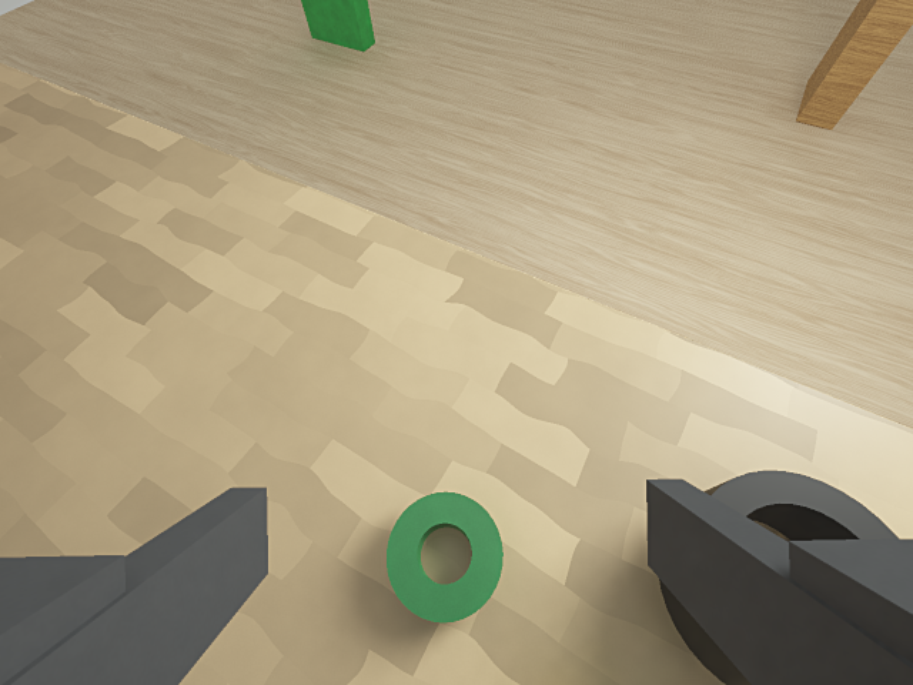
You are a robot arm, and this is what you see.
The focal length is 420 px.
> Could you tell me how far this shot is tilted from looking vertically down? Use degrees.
31 degrees
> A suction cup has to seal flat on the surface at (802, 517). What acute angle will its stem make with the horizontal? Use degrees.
0 degrees
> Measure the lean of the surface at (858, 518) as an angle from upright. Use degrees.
90 degrees
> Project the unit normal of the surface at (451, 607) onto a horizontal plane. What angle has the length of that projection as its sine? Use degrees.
0 degrees
